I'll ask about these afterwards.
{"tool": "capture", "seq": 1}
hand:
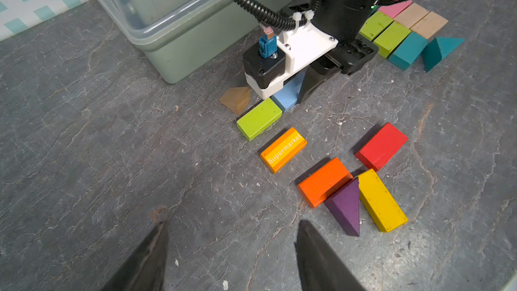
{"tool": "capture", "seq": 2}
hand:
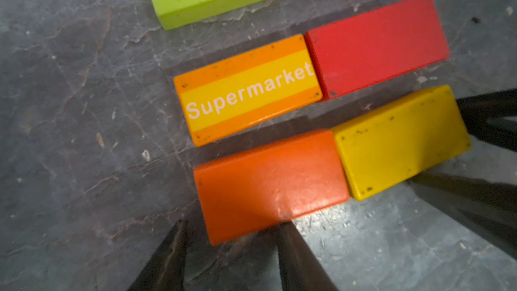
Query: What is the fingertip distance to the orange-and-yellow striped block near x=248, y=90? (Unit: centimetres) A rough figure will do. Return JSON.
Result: {"value_cm": 6}
